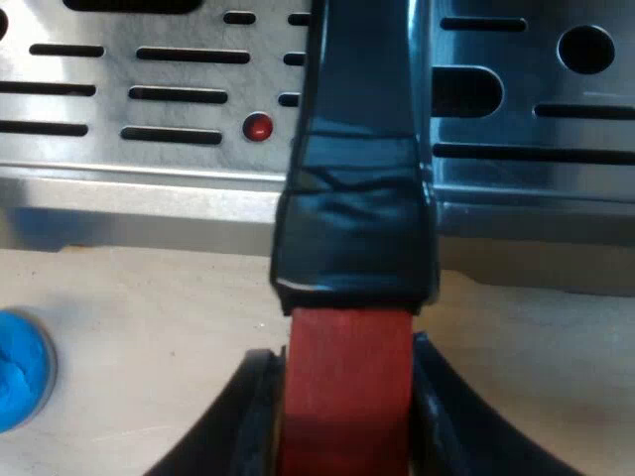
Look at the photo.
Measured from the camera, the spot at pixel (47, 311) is 10 in away.
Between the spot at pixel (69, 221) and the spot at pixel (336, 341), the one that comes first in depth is the spot at pixel (336, 341).
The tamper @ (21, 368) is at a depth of 10 in.
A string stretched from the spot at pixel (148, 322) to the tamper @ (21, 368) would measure 2 in.
